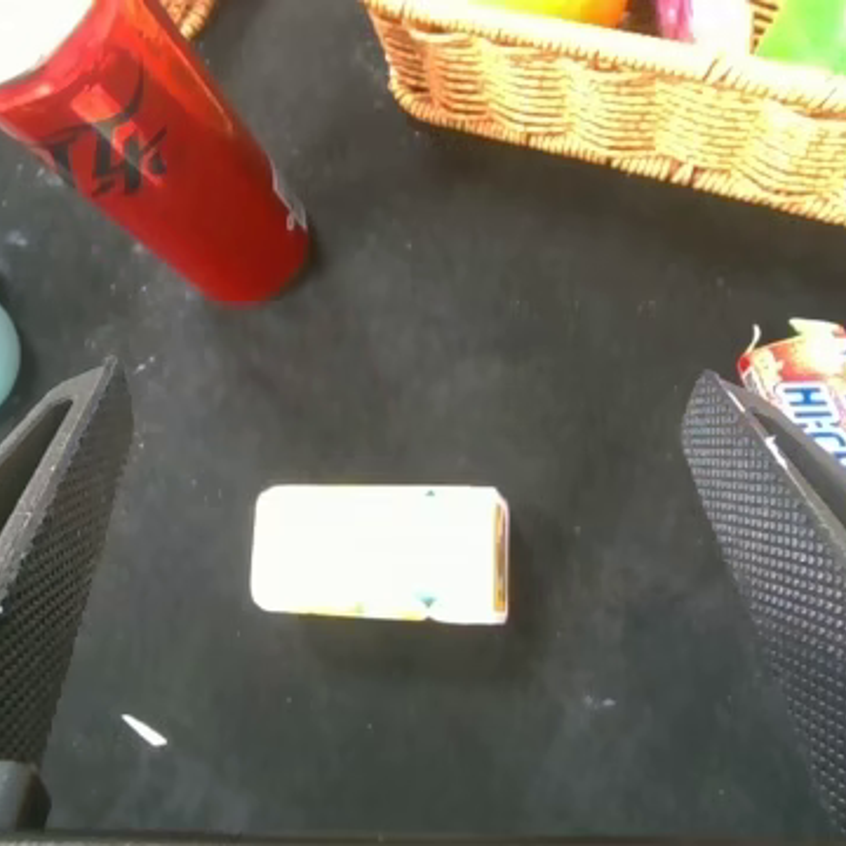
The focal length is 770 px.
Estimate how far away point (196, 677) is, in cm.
29.2
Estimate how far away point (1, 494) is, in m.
0.10
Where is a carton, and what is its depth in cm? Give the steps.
Pixel: (379, 558)
Endpoints: (252, 554), (508, 554)
Size in the image = 508 - 252 = 256 px
True size ≈ 8.3 cm
Distance from the camera = focal length · true size / size in the image = 770 · 8.3 / 256 = 25.0 cm
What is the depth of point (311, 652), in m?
0.28
